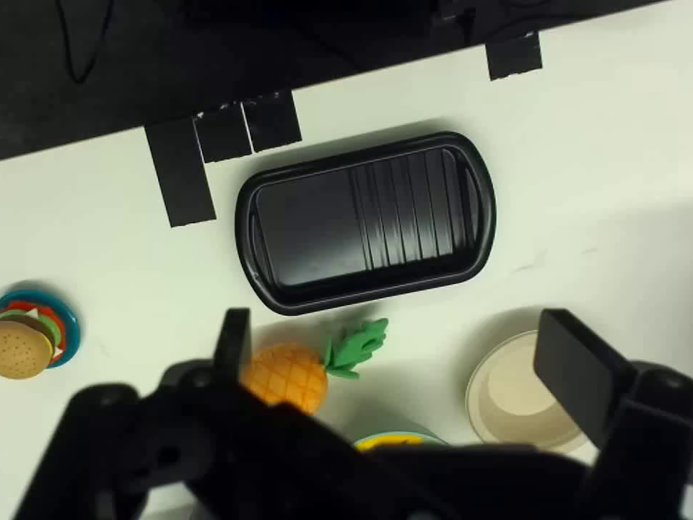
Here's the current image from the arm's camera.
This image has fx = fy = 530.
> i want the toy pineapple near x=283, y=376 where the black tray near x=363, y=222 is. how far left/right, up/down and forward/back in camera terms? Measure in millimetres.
right by 83 mm; up by 157 mm; forward by 15 mm
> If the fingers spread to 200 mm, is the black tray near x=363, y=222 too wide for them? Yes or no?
no
